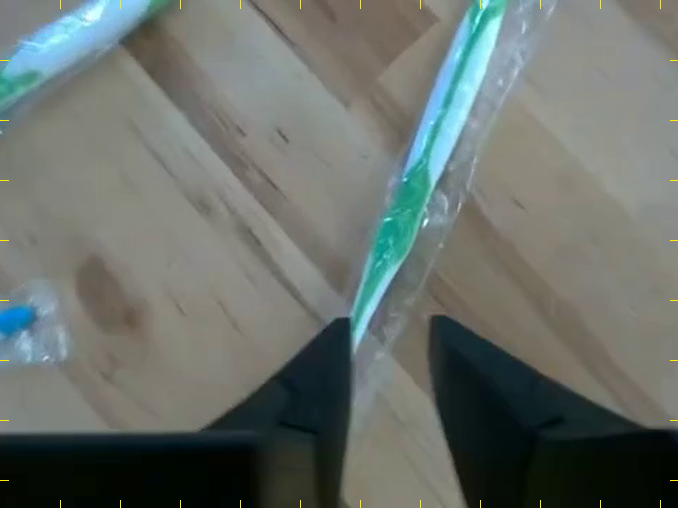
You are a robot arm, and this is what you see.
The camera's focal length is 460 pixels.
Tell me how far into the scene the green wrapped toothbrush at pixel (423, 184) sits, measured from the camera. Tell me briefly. Looks like 5.8 inches.
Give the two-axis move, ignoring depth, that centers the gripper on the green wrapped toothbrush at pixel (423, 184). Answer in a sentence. Move 0.5 inches right and 1.0 inches up.
